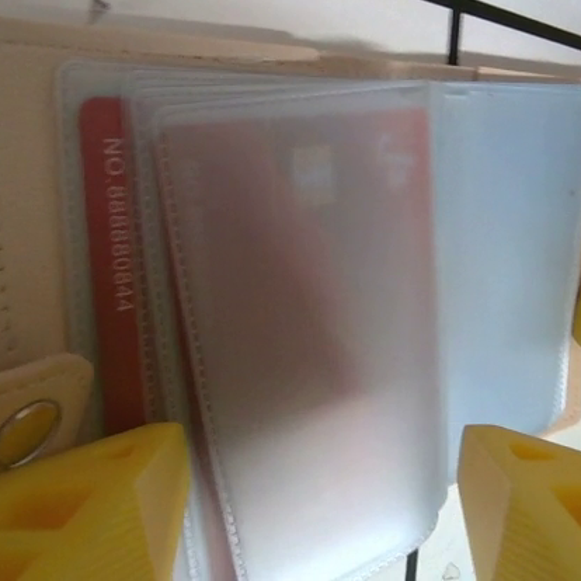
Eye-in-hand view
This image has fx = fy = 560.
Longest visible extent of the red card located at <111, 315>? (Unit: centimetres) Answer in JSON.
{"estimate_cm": 5.1}

